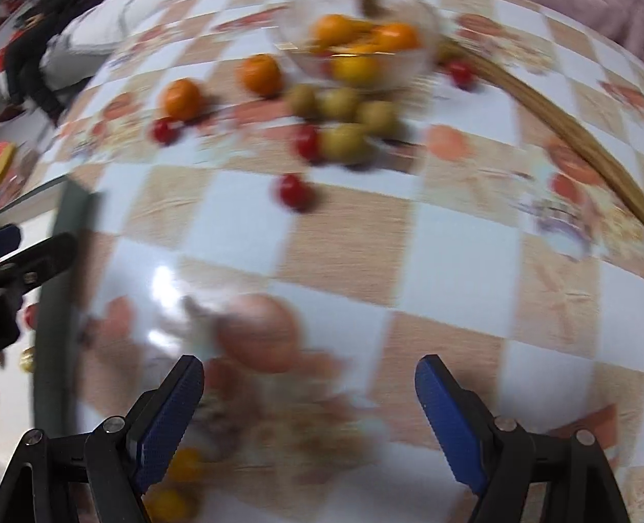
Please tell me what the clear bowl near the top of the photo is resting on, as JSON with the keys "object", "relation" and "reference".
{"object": "clear bowl", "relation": "on", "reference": "checkered tablecloth"}
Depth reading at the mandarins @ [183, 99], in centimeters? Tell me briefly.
I'd say 20.2 cm.
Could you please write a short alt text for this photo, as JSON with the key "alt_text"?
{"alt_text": "Small fruits scattered on a checkered, fruit-patterned tablecloth, with black and blue gripper fingers in the foreground"}
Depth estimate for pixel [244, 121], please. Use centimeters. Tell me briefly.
It's about 21.4 cm away.
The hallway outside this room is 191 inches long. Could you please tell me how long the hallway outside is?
191 inches
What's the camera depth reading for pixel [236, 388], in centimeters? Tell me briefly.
It's about 15.4 cm away.
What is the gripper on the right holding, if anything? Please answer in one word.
Nothing
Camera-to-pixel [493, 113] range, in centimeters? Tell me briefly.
About 18.6 cm.
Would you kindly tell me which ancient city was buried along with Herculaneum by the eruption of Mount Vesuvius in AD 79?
Pompeii
